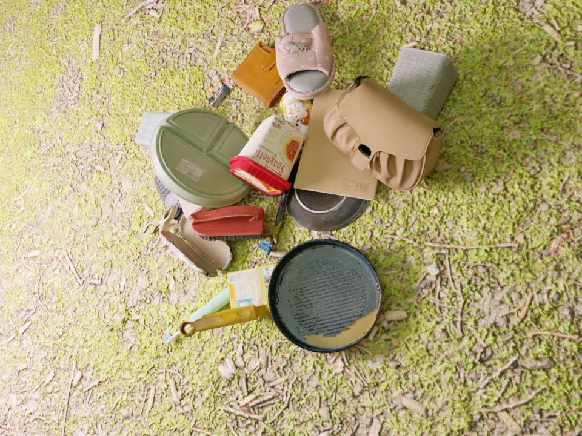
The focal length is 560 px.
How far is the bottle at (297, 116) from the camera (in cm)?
110.8
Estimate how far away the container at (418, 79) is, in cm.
98.4
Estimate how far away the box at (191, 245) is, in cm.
114.8
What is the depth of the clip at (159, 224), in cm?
122.4
